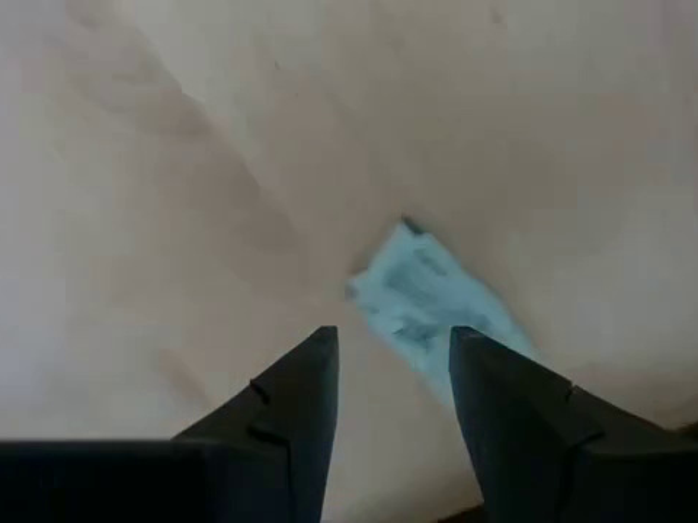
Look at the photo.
The distance between the lens and the surface at <695, 417> is 5.9 inches.
In this image, the depth of the surface at <634, 259> is roughly 5.0 inches.
The distance from the surface at <349, 424> to the surface at <18, 53> is 5.6 inches.
The surface at <448, 259> is at a depth of 5.1 inches.
Looking at the surface at <349, 424> and the surface at <367, 73>, the one further back is the surface at <349, 424>.
As the crow flies, the surface at <634, 259> to the surface at <695, 417> is 2.6 inches.
As the crow flies, the surface at <367, 73> to the surface at <223, 246> is 2.4 inches.
